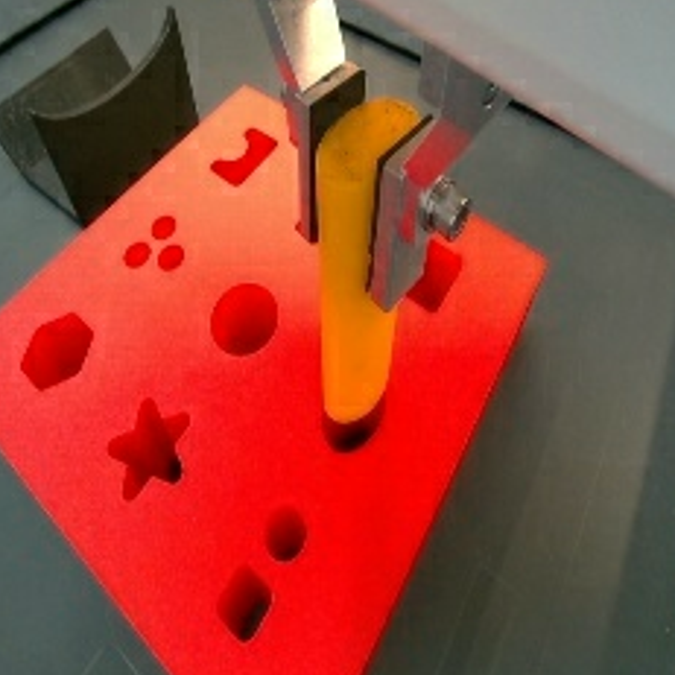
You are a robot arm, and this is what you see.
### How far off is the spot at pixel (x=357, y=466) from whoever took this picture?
19.9 centimeters

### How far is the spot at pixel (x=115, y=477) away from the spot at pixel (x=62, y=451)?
2.9 centimeters

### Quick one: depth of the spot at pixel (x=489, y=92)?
9.6 centimeters

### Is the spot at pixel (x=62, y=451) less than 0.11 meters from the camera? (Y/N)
N

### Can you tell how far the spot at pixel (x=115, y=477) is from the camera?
19.6 centimeters

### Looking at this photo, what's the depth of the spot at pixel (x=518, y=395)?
27.0 centimeters

